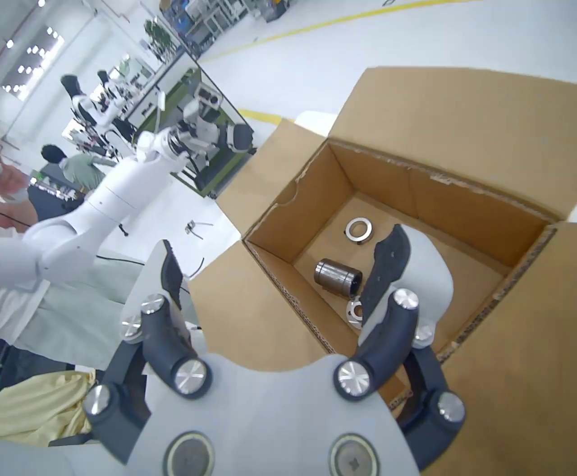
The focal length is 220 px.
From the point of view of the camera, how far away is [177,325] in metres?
0.08

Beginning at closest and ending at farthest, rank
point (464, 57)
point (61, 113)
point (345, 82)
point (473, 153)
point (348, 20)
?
1. point (473, 153)
2. point (464, 57)
3. point (345, 82)
4. point (348, 20)
5. point (61, 113)

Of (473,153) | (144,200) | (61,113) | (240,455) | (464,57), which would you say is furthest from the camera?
(61,113)

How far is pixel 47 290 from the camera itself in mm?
492

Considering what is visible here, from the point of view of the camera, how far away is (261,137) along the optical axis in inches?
85.17

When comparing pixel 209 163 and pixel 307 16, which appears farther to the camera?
pixel 307 16

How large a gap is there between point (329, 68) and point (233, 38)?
11.909 feet

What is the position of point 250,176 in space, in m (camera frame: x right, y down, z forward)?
(-0.060, -0.105, 0.425)

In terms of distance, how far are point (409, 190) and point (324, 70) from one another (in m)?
2.41

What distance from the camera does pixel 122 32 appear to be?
4332 millimetres

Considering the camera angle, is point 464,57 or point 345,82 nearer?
point 464,57

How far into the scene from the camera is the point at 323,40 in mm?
2380

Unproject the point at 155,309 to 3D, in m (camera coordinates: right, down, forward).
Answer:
(-0.044, 0.028, 0.075)

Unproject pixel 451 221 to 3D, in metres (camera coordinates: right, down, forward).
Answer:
(0.236, -0.012, 0.284)

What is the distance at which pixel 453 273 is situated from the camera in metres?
0.31

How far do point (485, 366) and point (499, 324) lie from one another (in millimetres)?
35

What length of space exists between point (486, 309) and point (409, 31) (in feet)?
8.30

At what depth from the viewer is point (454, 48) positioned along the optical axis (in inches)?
53.66

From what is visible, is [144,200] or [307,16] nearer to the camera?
[144,200]

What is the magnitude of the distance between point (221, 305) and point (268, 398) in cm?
28.5

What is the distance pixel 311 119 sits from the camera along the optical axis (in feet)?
2.25

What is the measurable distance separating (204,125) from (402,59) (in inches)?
78.63

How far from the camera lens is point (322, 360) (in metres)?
0.06
